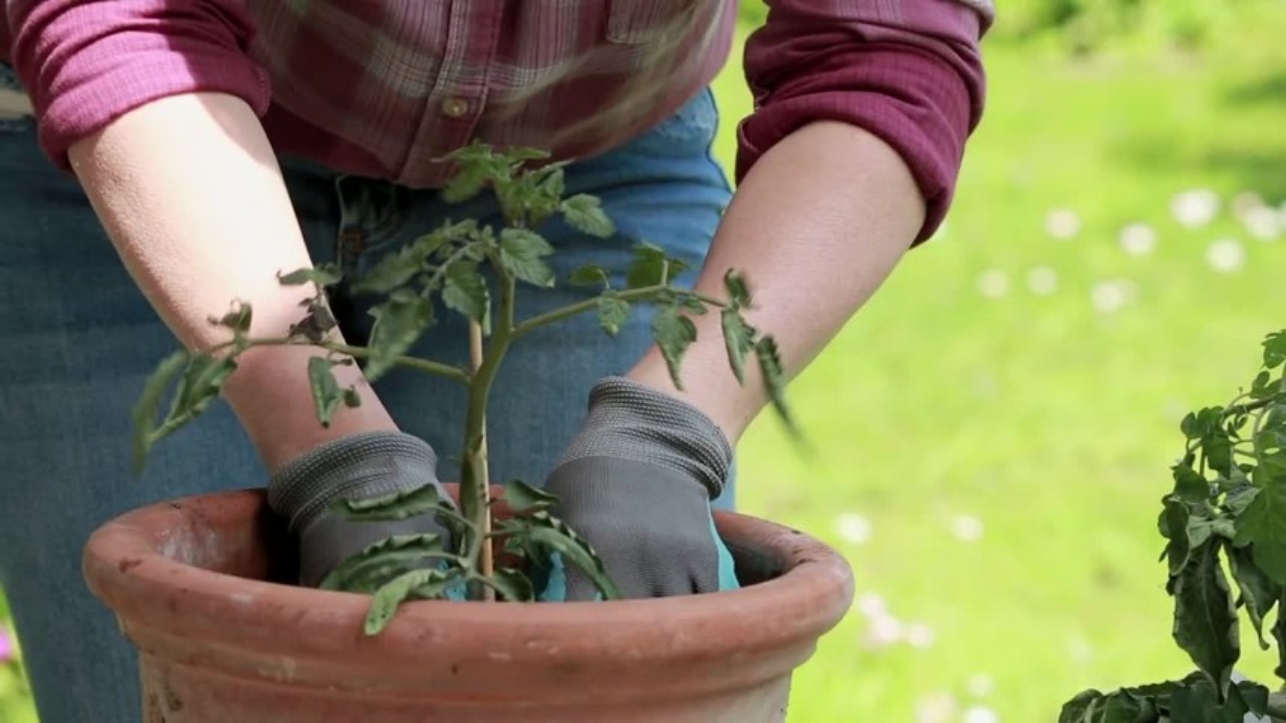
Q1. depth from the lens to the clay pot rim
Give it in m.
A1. 1.36m.

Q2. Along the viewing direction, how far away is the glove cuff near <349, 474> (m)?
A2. 1.56m.

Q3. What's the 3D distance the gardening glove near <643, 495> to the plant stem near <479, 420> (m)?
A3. 0.12m.

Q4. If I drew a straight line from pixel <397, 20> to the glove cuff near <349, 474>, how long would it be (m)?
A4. 0.41m.

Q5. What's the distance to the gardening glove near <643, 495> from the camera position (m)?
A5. 1.55m.

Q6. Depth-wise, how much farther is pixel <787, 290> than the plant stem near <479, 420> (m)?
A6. 0.24m.

